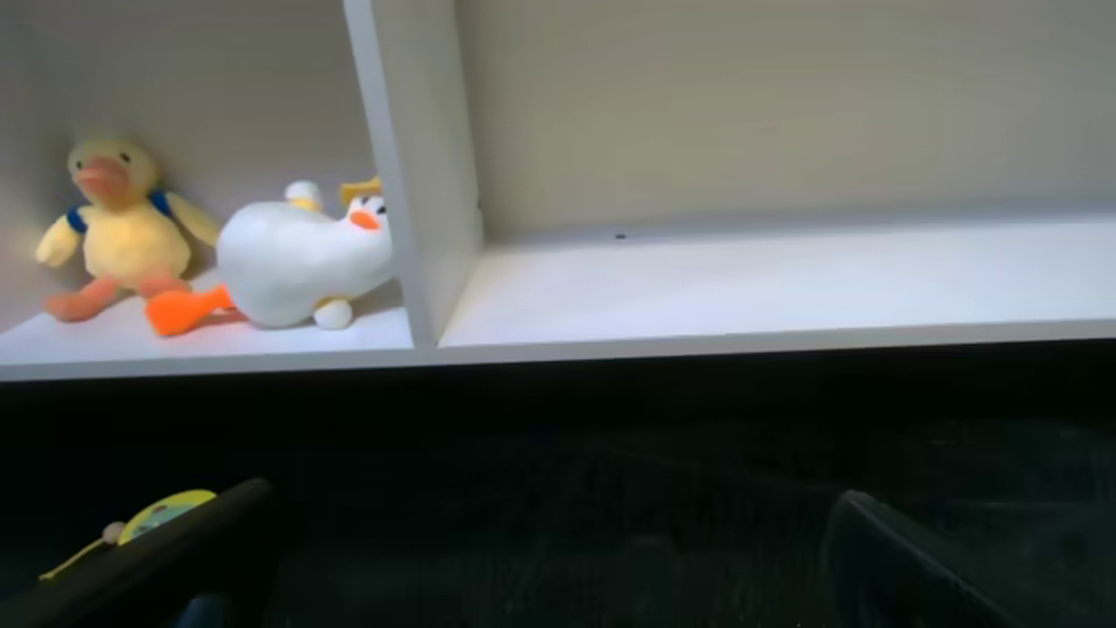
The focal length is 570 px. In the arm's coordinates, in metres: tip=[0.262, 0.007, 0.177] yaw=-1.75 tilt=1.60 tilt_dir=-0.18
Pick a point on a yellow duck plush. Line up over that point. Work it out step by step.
Yellow duck plush: pixel (136, 250)
Where the gripper would land: below the image
Error right in the image: about -0.310 m
Error up in the image: about 0.305 m
Image right, in the arm's axes = (cos(yaw), sin(yaw)) = (cos(-1.75), sin(-1.75)) = (-0.178, -0.984)
Image up, in the arm's axes = (-sin(yaw), cos(yaw)) = (0.984, -0.178)
Move = error right * image right + error up * image up = -0.310 * (-0.178, -0.984) + 0.305 * (0.984, -0.178) = (0.355, 0.251) m
Goal = tip + move = (0.262, 0.007) + (0.355, 0.251) = (0.617, 0.258) m
Distance to move = sqrt(0.355^2 + 0.251^2) = 0.435 m
Lined up before the move (within 0.02 m)? 0.435 >= 0.02, so no
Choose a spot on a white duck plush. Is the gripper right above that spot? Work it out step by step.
White duck plush: pixel (304, 260)
Where the gripper would land: below the image
Error right in the image: about -0.151 m
Error up in the image: about 0.230 m
Image right, in the arm's axes = (cos(yaw), sin(yaw)) = (cos(-1.75), sin(-1.75)) = (-0.178, -0.984)
Image up, in the arm's axes = (-sin(yaw), cos(yaw)) = (0.984, -0.178)
Move = error right * image right + error up * image up = -0.151 * (-0.178, -0.984) + 0.230 * (0.984, -0.178) = (0.253, 0.108) m
Goal = tip + move = (0.262, 0.007) + (0.253, 0.108) = (0.515, 0.115) m
Distance to move = sqrt(0.253^2 + 0.108^2) = 0.275 m
Lined up (within 0.02 m)? 0.275 >= 0.02, so no
